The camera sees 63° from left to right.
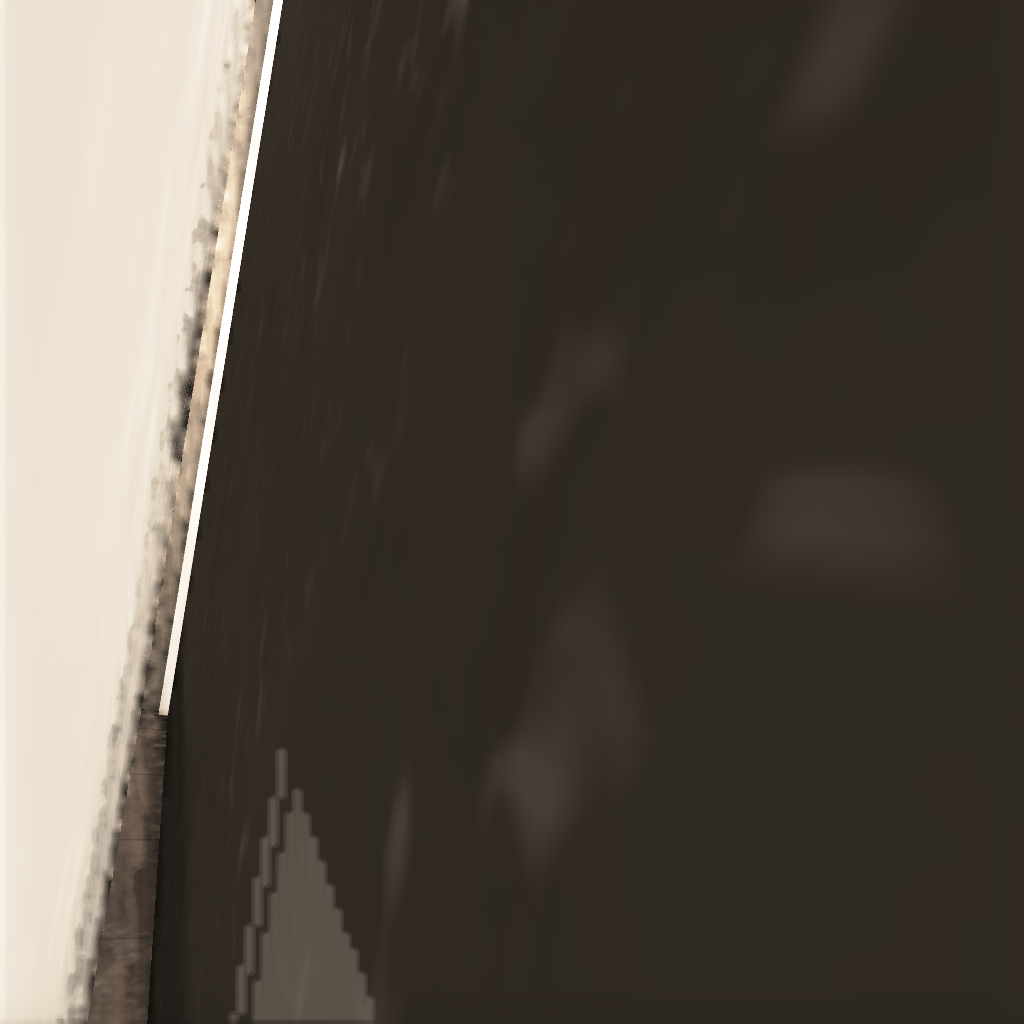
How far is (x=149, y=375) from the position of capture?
189 mm

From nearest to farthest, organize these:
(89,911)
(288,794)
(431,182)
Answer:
(431,182) < (89,911) < (288,794)

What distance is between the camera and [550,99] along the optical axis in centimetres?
23.8

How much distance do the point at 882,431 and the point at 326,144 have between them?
2.657ft

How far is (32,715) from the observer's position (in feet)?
0.27

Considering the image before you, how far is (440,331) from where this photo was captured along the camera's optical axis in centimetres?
31.1

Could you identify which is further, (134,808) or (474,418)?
(134,808)

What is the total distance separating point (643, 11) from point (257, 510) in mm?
784

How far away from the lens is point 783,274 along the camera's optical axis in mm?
129

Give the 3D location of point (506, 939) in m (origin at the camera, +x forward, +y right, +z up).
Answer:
(0.183, -0.001, -0.093)

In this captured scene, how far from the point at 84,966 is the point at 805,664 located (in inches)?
21.42

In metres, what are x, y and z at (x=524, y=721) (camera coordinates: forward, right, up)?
(0.191, 0.003, -0.048)

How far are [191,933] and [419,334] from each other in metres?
0.80

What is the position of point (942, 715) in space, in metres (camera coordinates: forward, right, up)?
(0.092, 0.047, -0.022)

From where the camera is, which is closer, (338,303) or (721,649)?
(721,649)

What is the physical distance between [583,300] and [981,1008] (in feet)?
0.50

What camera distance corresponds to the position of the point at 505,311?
246 millimetres

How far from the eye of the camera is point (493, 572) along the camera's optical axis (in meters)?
0.22

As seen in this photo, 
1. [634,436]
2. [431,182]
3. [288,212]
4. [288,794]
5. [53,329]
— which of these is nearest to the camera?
[53,329]

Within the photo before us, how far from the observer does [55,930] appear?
0.17 meters

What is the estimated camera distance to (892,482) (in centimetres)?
10.3

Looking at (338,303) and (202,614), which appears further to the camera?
(202,614)

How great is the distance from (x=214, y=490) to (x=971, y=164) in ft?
7.10
